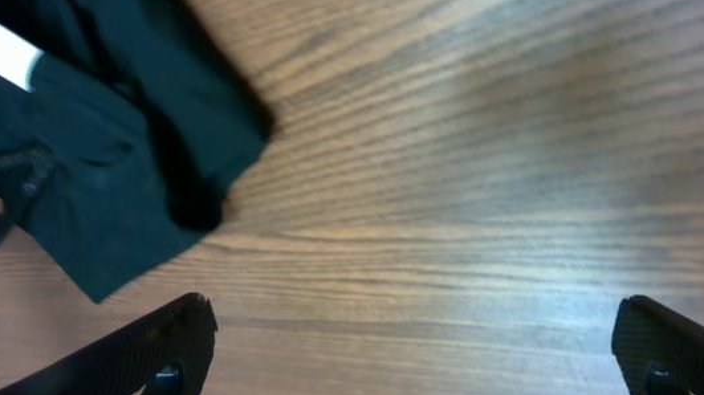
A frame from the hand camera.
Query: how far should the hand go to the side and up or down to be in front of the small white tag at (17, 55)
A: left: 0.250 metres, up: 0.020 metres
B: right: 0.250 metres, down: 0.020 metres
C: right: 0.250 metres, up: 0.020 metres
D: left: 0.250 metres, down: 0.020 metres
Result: A
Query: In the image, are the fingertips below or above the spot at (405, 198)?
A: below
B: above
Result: A
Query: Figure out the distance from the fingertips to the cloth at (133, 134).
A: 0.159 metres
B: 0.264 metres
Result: B
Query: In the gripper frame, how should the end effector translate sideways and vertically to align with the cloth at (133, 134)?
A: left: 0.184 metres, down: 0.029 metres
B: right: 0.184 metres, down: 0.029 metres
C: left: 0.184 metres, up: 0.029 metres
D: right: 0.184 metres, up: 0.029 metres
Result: A
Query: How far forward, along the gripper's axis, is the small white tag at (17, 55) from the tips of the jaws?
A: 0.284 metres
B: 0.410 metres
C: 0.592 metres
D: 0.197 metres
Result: D
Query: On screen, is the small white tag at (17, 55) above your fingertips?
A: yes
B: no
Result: A
